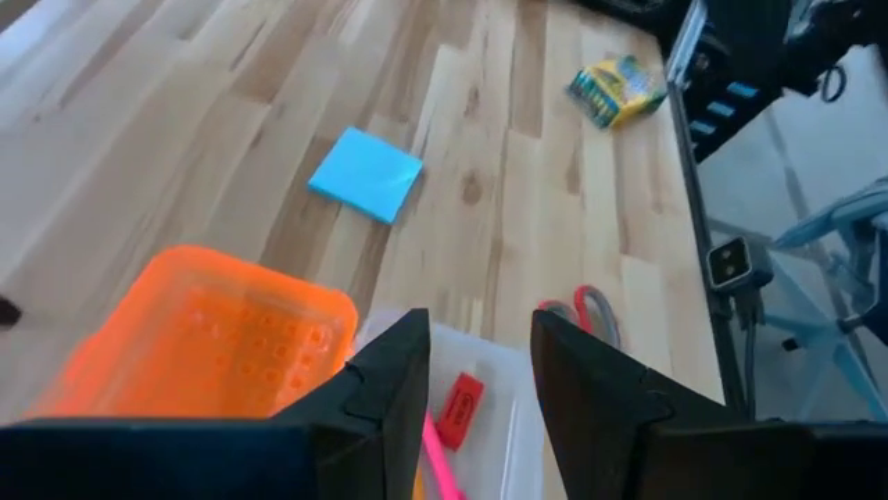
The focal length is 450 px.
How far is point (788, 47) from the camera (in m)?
0.701
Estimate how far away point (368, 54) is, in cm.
48.2
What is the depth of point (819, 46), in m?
0.676
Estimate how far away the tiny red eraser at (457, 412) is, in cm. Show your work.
Physical size ≈ 4.9 cm
Edges: (444, 444), (473, 378)
Apparent size = √((473 - 444)² + (444 - 378)²) = 72 px
Distance = focal length × physical size / apparent size = 450 × 4.9 / 72 = 30.6 cm
